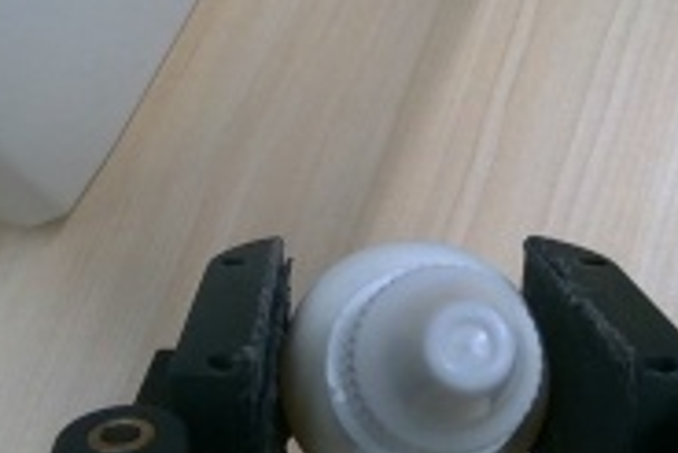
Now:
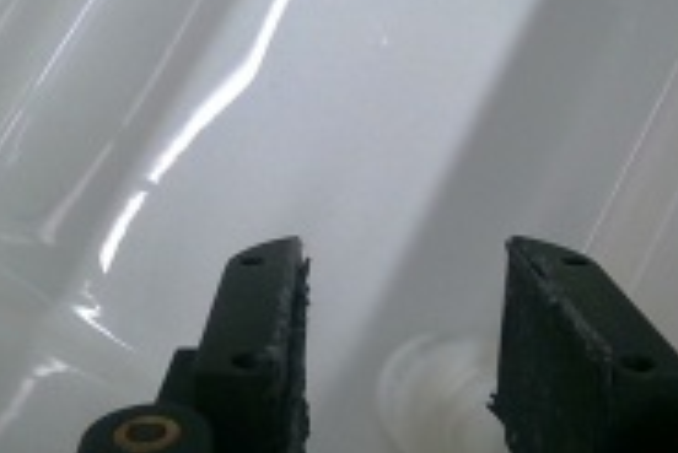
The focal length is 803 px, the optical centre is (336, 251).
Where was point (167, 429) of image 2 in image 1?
on the gripper
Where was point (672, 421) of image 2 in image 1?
on the gripper
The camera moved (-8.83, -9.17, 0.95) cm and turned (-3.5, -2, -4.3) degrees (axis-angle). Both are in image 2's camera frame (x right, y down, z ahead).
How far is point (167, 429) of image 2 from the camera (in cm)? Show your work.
Match in image 1: it moves with the camera, so can't triangulate
Depth by eye ≈ 7.3 cm
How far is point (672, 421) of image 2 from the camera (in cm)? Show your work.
Match in image 1: it moves with the camera, so can't triangulate
Depth by eye ≈ 7.5 cm
